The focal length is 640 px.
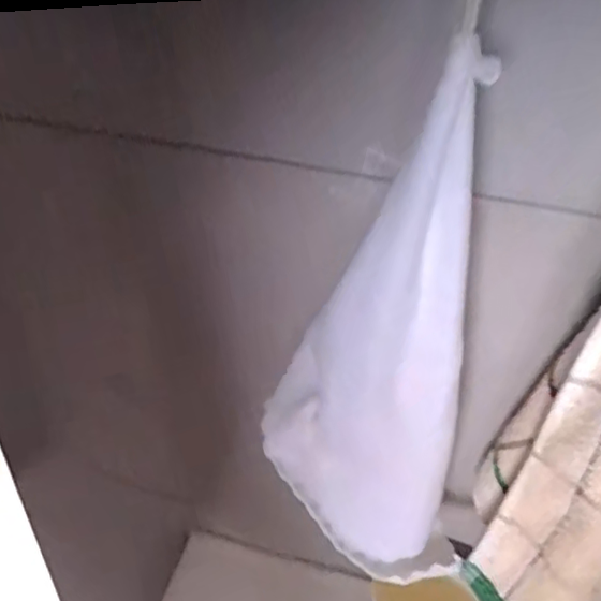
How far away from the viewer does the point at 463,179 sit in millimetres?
245

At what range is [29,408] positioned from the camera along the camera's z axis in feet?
2.642

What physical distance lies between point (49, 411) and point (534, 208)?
0.701m

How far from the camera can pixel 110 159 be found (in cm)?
38.3

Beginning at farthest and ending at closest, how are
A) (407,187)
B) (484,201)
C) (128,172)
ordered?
(128,172), (484,201), (407,187)

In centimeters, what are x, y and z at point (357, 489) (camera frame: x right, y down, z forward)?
(3.0, 10.1, 34.0)

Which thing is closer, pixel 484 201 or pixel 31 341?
pixel 484 201

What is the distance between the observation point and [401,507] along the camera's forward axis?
34.3 cm

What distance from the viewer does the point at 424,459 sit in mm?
327

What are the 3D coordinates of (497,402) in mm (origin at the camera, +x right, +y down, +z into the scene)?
(109, 57, 355)

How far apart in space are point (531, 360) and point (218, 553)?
0.295m

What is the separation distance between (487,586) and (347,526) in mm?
83

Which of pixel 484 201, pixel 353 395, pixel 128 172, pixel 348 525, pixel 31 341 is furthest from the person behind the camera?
pixel 31 341

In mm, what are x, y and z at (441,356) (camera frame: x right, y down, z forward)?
(65, 26, 294)

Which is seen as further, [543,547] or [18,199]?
[18,199]

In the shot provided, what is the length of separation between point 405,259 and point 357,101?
0.344 ft

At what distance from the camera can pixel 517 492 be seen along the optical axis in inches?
12.59

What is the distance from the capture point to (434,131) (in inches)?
9.06

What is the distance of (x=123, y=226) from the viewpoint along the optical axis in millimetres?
501

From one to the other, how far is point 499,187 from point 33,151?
9.81 inches

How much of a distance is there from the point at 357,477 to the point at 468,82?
8.09 inches

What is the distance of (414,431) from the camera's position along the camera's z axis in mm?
316
